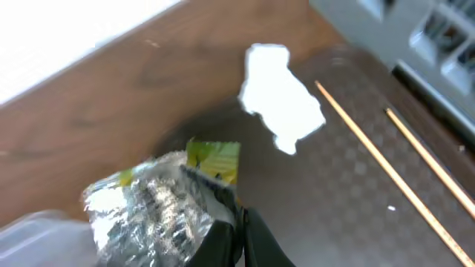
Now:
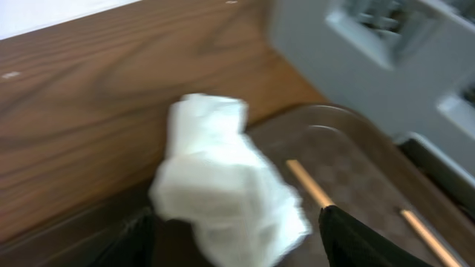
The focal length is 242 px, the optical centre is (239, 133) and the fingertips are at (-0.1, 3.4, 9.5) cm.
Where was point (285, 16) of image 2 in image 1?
out of view
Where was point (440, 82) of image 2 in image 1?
[410, 23]
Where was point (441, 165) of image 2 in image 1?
[414, 80]
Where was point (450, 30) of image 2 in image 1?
out of view
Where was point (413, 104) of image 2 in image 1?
[397, 39]
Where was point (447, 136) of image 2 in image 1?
[415, 59]
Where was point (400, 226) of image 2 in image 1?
[384, 120]
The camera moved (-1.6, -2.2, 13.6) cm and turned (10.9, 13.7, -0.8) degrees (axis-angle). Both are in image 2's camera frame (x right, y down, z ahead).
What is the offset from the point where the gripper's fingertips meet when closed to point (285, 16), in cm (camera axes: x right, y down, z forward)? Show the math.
In image 1: out of view, so can't triangulate
Depth by eye ~ 22.3 cm
Right of the camera = (x - centre x) * depth / focal length = (285 - 239) * 22.3 / 242 = 4.2 cm
Down from the camera = (y - centre y) * depth / focal length = (16 - 133) * 22.3 / 242 = -10.8 cm
From the fingertips = (right, down, depth) - fingertips = (4.2, -10.8, 22.3) - (-0.1, 3.4, 9.5) = (4.3, -14.2, 12.8) cm
Between the fingers? no
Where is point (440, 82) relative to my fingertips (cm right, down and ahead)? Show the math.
In image 1: (410, 23)
Lens distortion: small
Without the rotation = (410, 23) rotated by (-10.9, -13.7, 0.8) degrees = (329, 86)
Disparity in x = 329 - 440 = -111 px
Pixels from centre = 329 - 239 = 90 px
Depth = (focal length * move right - pixels from centre * move ahead) / disparity = (242 * (-1.6) - 90 * 13.6) / (-111) = (-387.2 - 1224) / (-111) = -1611.2 / (-111) = 14.5 cm
Right of the camera ~ 12.2 cm
Down from the camera ~ -3.1 cm
From the fingertips = (right, down, depth) - fingertips = (12.2, -3.1, 14.5) - (-0.1, 3.4, 9.5) = (12.3, -6.5, 5.0) cm
Between the fingers? no
